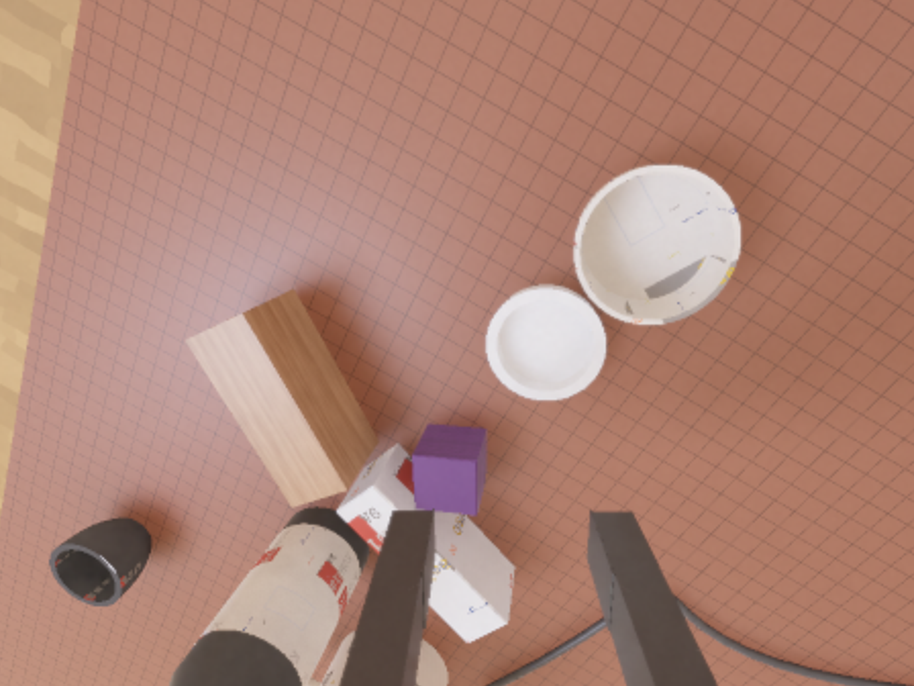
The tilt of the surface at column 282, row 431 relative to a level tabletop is 0 degrees.
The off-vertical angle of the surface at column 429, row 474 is 90 degrees.
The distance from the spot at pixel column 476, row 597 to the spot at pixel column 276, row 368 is 144 mm.
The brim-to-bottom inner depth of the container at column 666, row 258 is 23 mm.
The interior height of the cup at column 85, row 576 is 30 mm.
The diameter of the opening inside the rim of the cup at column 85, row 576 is 39 mm.
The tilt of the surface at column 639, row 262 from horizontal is 0 degrees.
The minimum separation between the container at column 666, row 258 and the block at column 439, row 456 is 88 mm.
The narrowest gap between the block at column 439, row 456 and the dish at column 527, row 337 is 30 mm.
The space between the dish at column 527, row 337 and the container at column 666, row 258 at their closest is 6 mm.
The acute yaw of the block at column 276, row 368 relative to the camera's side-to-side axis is 64 degrees.
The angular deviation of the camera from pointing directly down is 23 degrees.
